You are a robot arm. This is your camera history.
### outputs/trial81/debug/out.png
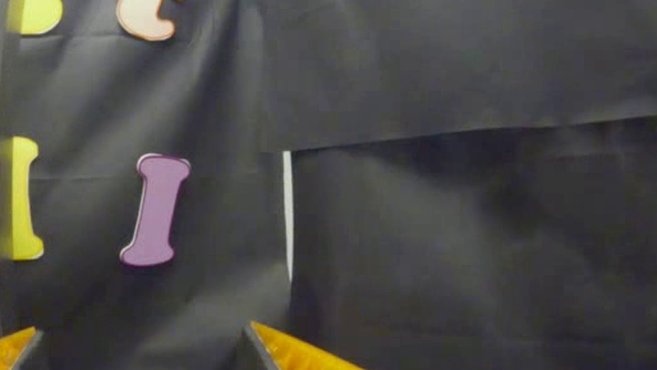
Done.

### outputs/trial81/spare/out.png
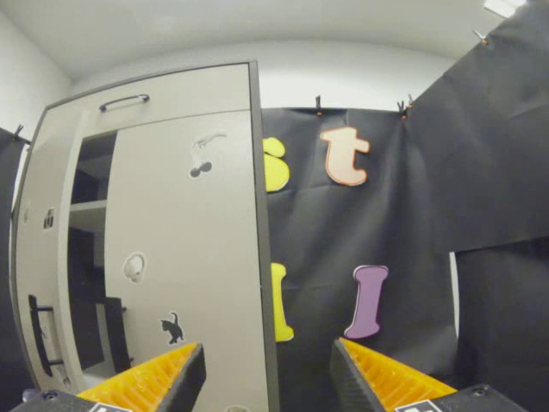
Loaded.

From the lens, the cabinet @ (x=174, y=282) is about 372 millimeters away.
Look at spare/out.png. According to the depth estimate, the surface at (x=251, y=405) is 316 millimeters from the camera.
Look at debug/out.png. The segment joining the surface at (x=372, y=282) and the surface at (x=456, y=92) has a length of 451 millimeters.
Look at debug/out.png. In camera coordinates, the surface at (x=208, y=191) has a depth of 1067 millimeters.
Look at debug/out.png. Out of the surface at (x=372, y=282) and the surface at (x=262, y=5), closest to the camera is the surface at (x=372, y=282).
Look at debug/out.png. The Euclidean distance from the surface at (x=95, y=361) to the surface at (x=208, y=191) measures 624 millimeters.
